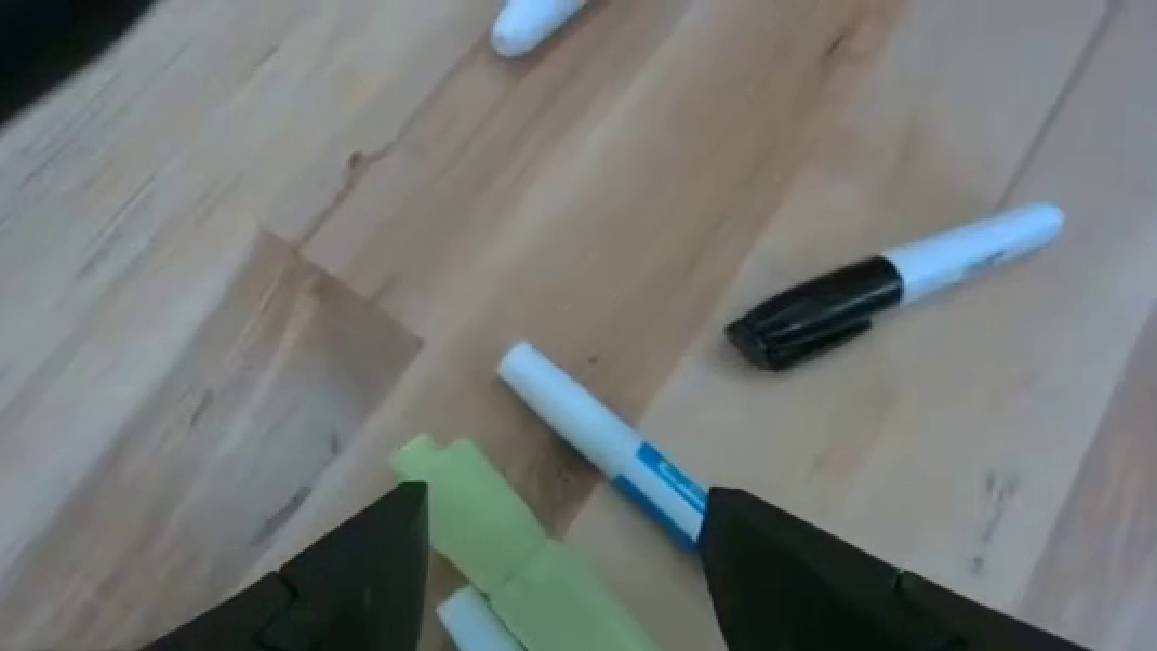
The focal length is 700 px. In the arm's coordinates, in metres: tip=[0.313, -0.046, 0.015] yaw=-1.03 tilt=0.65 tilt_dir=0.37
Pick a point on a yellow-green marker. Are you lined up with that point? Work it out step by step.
Yellow-green marker: pixel (554, 628)
Spot straight below the gripper: (548, 530)
Offset right in the picture: about 0.000 m
Offset up in the picture: about -0.017 m
Picture right, in the arm's axes = (cos(yaw), sin(yaw)) = (cos(-1.03), sin(-1.03)) = (0.515, -0.857)
Picture up, in the arm's axes = (-sin(yaw), cos(yaw)) = (0.857, 0.515)
Move = offset right * picture right + offset up * picture up = 0.000 * (0.515, -0.857) + (-0.017) * (0.857, 0.515) = (-0.015, -0.009) m
Target = tip + move = (0.313, -0.046) + (-0.015, -0.009) = (0.298, -0.055) m
Distance to move = sqrt((-0.015)^2 + (-0.009)^2) = 0.017 m
Lined up (within 0.02 m)? 0.017 < 0.02, so yes
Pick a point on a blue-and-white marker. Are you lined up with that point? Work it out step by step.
Blue-and-white marker: pixel (608, 442)
Spot straight below the gripper: (548, 530)
Offset right in the picture: about 0.011 m
Offset up in the picture: about 0.015 m
Picture right, in the arm's axes = (cos(yaw), sin(yaw)) = (cos(-1.03), sin(-1.03)) = (0.515, -0.857)
Picture up, in the arm's axes = (-sin(yaw), cos(yaw)) = (0.857, 0.515)
Move = offset right * picture right + offset up * picture up = 0.011 * (0.515, -0.857) + 0.015 * (0.857, 0.515) = (0.019, -0.002) m
Target = tip + move = (0.313, -0.046) + (0.019, -0.002) = (0.332, -0.048) m
Distance to move = sqrt(0.019^2 + (-0.002)^2) = 0.019 m
Lined up (within 0.02 m)? 0.019 < 0.02, so yes
